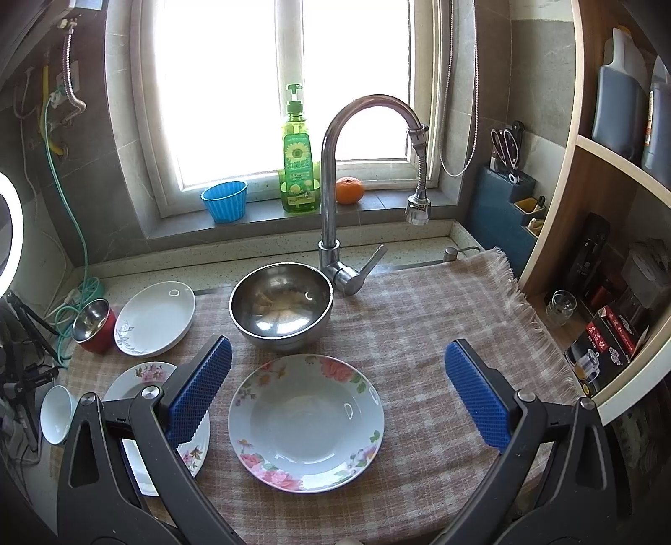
From point <185, 226>, how far is point <263, 420>, in centimetres? -> Just about 49.8 cm.
Hey, which is nearer the camera, point <197, 171> or point <365, 420>? -> Point <365, 420>.
Find the depth of point <232, 332>. (in centimetres) -> I'd say 38.3 cm.
Point <263, 420> vs point <478, 383>: is the first one farther from the camera? True or false? -> True
